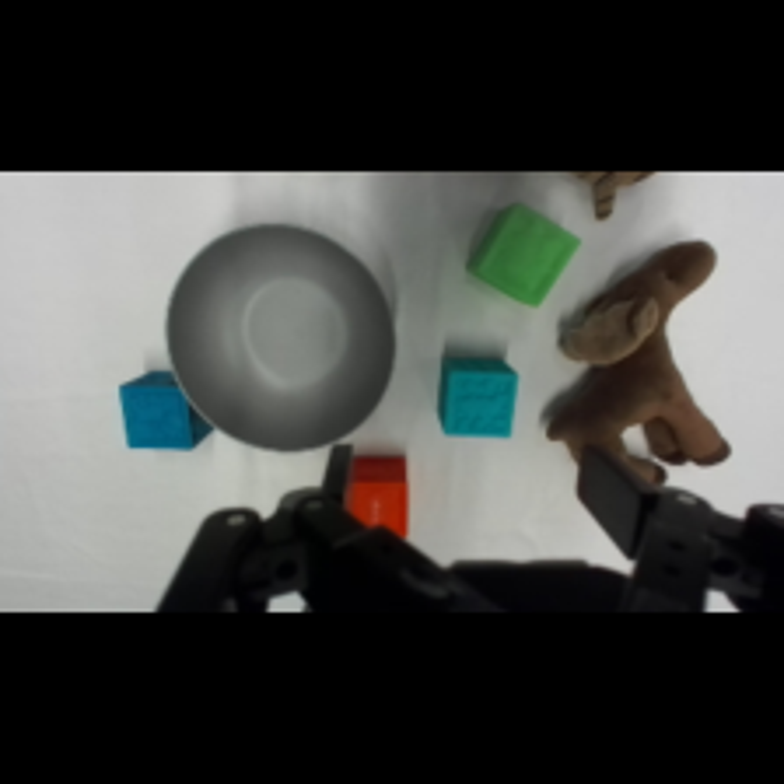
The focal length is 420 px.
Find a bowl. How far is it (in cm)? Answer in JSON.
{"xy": [281, 337], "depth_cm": 38.3}
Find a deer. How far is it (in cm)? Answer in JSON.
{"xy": [638, 358], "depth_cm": 33.8}
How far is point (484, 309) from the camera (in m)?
0.373
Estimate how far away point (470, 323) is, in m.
0.376
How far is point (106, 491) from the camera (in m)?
0.433
